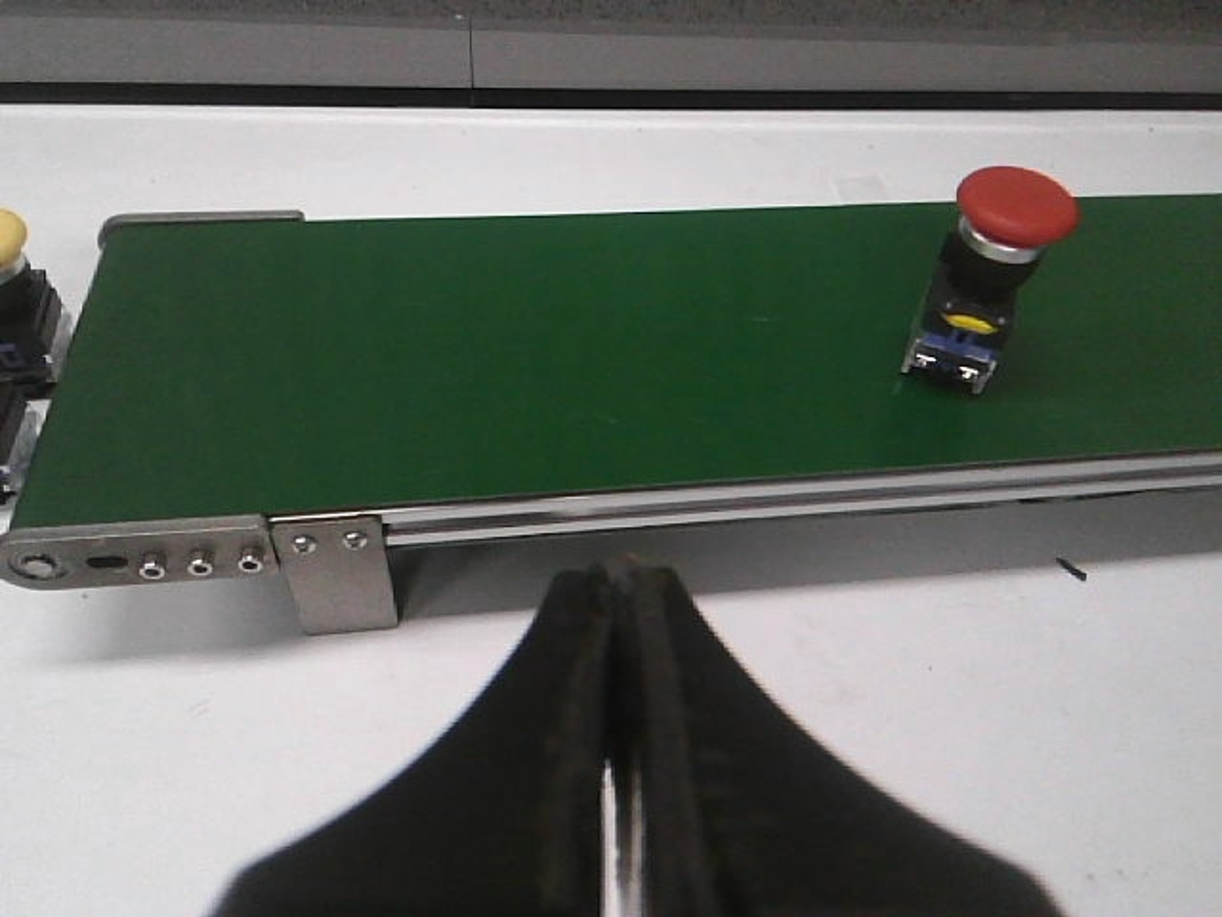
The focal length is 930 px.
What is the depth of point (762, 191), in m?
0.552
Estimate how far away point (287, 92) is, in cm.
57.5
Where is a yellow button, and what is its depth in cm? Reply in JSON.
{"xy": [10, 224], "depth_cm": 36.8}
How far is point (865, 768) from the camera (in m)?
0.328
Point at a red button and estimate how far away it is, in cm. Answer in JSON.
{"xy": [1020, 209], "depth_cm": 30.7}
